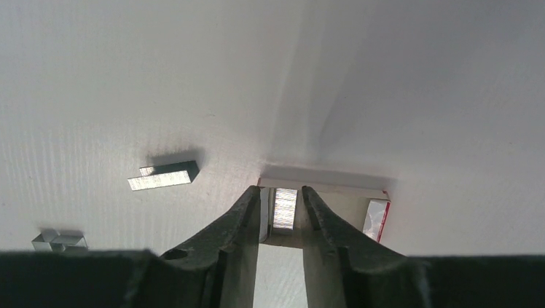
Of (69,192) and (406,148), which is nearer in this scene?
(406,148)

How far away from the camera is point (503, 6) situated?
121mm

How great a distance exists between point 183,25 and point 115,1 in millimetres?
32

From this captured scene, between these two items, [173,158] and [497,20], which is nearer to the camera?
[497,20]

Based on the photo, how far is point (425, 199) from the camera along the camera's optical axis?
16.1cm

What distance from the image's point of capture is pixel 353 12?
0.129 metres

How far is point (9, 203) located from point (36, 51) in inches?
4.12

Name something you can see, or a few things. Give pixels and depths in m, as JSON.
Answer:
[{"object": "staples", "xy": [162, 176], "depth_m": 0.165}, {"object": "open carton", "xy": [347, 199], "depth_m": 0.162}]

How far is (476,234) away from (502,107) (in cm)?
7.2

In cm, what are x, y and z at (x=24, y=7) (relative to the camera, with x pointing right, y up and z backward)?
(-11.3, 6.7, -14.6)

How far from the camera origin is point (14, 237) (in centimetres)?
21.2

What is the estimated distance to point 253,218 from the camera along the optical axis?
0.352 feet

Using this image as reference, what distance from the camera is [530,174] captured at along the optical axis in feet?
0.486

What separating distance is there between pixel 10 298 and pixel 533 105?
18.0 centimetres

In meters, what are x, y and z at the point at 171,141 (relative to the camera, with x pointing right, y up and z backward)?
(-0.053, 0.006, -0.166)

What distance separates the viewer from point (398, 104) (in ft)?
0.467

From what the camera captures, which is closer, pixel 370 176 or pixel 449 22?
pixel 449 22

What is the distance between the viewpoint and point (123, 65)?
152 mm
